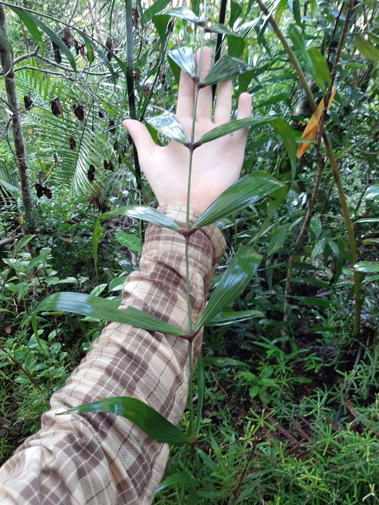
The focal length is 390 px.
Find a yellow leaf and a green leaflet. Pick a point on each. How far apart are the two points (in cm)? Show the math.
Yellow leaf: at (313, 125), depth ≈ 60.4 cm
Green leaflet: at (104, 311), depth ≈ 42.1 cm
Gap across the image ≈ 38.3 cm
Depth gap = 60.4 - 42.1 = 18.3 cm
Distance = √(gap across the image² + depth gap²) = √(38.3² + 18.3²) = 42.4 cm
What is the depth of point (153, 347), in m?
0.48
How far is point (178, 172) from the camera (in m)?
0.57
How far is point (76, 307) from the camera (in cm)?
42.2
